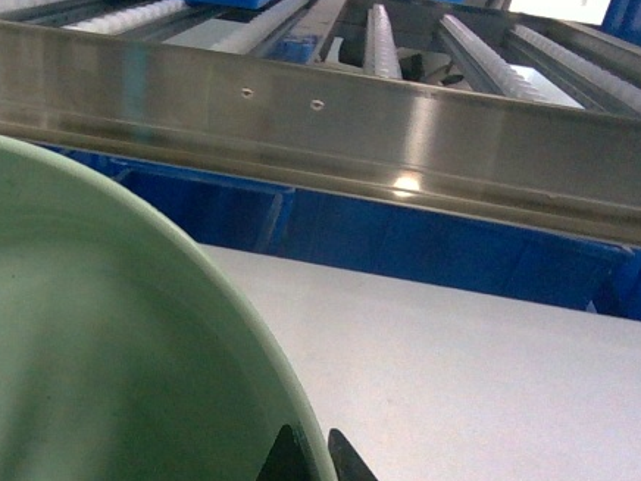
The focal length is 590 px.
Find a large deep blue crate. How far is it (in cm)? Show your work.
Position in the image: (319, 233)
Edges: (288, 222), (606, 279)
Apparent size = √((606 − 288)² + (279 − 222)²) = 323 px
Real size ≈ 45.7 cm
Distance = focal length × real size ÷ apparent size = 590 × 45.7 ÷ 323 = 83.5 cm
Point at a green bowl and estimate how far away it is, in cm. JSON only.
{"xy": [34, 403], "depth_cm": 12.2}
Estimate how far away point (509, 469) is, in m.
0.412
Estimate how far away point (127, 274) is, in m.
0.100
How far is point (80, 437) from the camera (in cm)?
12.0
